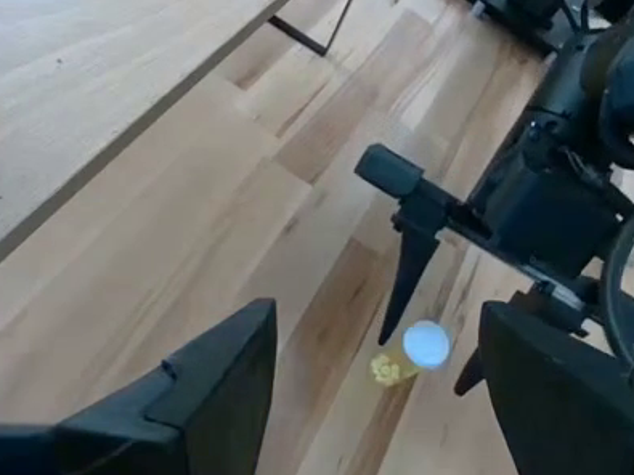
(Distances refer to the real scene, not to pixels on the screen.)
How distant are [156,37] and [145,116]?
0.141 ft

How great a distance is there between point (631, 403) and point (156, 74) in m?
0.21

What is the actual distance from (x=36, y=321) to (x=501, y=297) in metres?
0.33

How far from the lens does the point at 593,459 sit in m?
0.07

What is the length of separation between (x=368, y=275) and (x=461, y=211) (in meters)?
0.12

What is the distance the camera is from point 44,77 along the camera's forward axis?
19.8 centimetres

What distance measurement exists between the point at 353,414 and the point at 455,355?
0.09 meters

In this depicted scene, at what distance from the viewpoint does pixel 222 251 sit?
0.35 metres

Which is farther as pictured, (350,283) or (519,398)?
(350,283)

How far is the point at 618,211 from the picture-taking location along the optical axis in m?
0.25

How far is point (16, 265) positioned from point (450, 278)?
11.66 inches

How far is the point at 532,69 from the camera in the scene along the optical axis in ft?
1.95

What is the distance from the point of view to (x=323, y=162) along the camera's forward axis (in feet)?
1.38

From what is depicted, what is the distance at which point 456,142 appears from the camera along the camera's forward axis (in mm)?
488

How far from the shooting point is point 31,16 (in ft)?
0.69

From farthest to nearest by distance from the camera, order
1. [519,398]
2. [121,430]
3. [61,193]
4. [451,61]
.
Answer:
1. [451,61]
2. [61,193]
3. [519,398]
4. [121,430]

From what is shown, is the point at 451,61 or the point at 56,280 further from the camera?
the point at 451,61

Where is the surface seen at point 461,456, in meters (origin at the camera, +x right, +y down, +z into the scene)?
(0.096, 0.144, 0.338)

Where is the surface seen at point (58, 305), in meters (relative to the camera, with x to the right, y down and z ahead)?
(-0.149, 0.039, 0.306)

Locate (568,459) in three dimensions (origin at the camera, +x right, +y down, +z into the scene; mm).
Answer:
(37, 32, 74)

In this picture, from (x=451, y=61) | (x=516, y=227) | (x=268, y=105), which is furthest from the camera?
(x=451, y=61)

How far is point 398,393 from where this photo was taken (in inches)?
13.60
